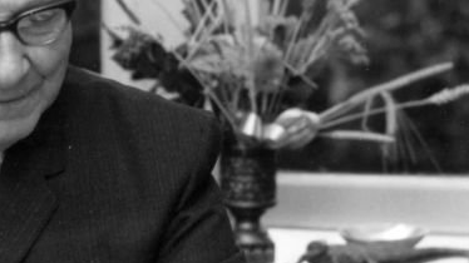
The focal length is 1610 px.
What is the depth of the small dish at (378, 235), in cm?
272.1
